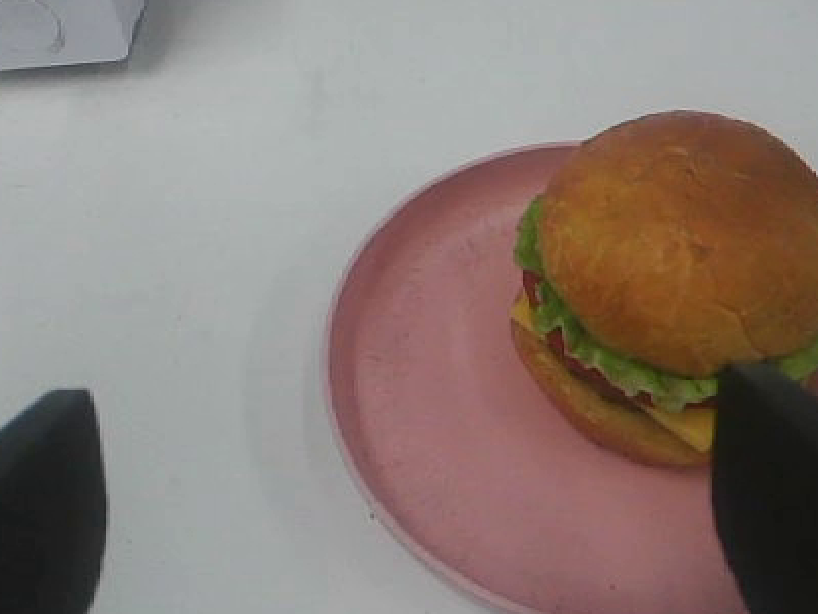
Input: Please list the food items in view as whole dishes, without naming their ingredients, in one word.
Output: Burger
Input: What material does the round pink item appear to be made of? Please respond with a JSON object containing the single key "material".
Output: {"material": "plastic"}
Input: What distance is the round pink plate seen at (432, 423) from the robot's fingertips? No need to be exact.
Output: The round pink plate seen at (432, 423) lies roughly 11 inches from the fingertips.
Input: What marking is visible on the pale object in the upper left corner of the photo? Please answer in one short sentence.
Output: It bears a faint curved, roughly circular outline.
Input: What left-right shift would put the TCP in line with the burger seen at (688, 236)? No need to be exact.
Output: Lining my fingers up with the burger seen at (688, 236) takes a sideways move of 4 inches right.
